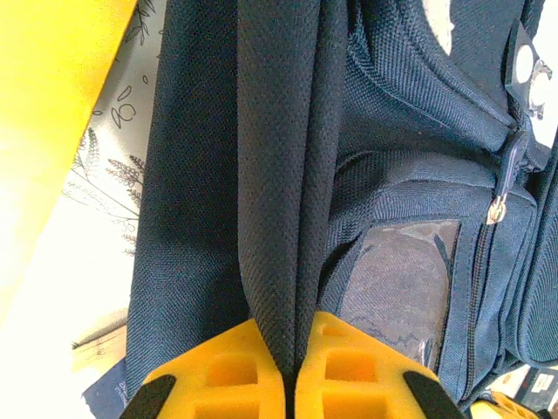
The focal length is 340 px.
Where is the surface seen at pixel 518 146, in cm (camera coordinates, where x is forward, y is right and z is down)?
(20.8, 14.6, -4.0)

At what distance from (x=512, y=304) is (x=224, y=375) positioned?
0.290 metres

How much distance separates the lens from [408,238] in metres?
0.192

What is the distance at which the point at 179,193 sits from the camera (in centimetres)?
10.6

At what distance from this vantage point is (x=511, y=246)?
25.4 centimetres

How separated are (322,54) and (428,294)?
18.9cm

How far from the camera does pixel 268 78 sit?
6.5cm

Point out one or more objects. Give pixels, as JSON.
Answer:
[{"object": "clear pocket window", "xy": [397, 279]}]

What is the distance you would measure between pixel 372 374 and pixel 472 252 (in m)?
0.200

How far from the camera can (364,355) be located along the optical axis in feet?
0.231

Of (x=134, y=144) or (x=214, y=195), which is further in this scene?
(x=134, y=144)

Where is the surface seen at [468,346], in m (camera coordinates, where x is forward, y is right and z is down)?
(0.256, 0.142, 0.104)

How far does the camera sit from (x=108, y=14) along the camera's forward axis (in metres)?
0.110

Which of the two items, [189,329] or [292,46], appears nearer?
[292,46]

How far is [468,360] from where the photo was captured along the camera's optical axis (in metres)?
0.262

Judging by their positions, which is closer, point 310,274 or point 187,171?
point 310,274

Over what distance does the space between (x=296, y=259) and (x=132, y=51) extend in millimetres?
103

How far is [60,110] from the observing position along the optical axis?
112 millimetres
